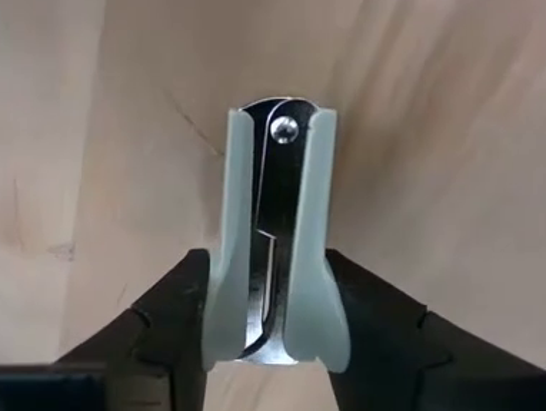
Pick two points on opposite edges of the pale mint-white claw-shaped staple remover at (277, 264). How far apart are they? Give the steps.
Real span: about 6.0 cm
Endpoints: (275, 364), (281, 98)
Span in pixels = sqrt((281 - 275)^2 + (364 - 98)^2) = 266 px
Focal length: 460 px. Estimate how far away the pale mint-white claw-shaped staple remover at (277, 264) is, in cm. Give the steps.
Depth = focal length * real span / span in pixels = 460 * 6.0 / 266 = 10.4 cm
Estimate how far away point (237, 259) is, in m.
0.089
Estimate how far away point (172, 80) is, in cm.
9.8
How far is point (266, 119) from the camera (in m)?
0.096
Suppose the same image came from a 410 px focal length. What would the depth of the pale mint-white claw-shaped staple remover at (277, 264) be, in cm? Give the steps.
Depth = focal length * real span / span in pixels = 410 * 6.0 / 266 = 9.2 cm
